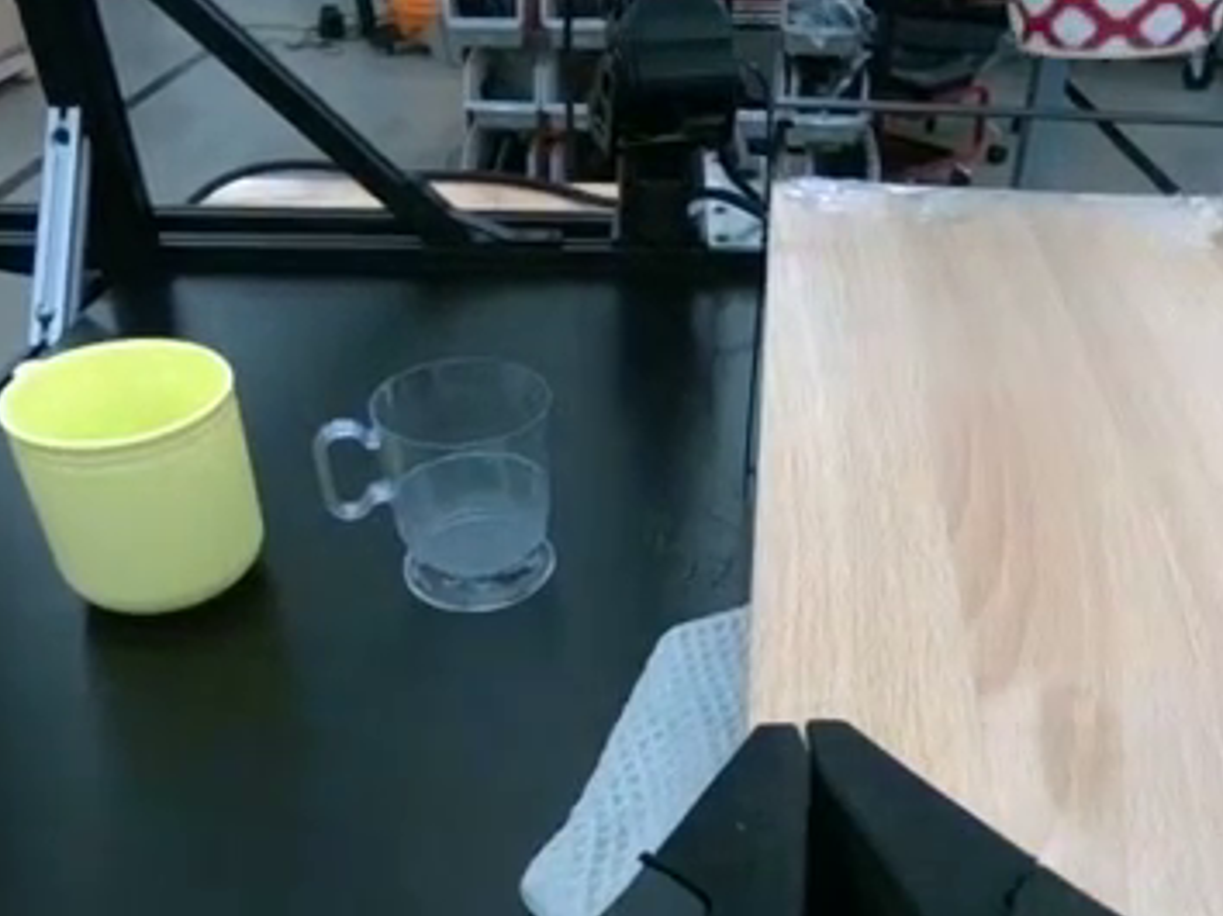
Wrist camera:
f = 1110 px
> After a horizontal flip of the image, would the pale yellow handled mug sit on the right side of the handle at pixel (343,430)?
yes
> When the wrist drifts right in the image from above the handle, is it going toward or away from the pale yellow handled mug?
away from
